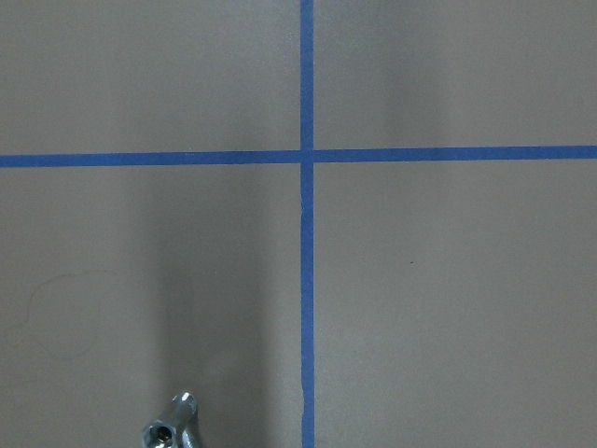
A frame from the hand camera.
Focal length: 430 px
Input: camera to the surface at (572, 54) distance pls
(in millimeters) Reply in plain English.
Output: 329 millimetres.
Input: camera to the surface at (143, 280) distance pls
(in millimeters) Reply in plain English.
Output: 347 millimetres.
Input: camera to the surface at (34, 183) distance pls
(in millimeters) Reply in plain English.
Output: 349 millimetres.
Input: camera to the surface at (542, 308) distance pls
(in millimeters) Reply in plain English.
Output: 335 millimetres.
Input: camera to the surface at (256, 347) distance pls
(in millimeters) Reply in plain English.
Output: 345 millimetres.
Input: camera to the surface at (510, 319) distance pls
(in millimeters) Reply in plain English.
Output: 336 millimetres.
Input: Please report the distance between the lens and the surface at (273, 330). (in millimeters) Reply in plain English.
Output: Roughly 344 millimetres.
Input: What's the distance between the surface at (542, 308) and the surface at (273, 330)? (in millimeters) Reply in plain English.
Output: Around 211 millimetres.
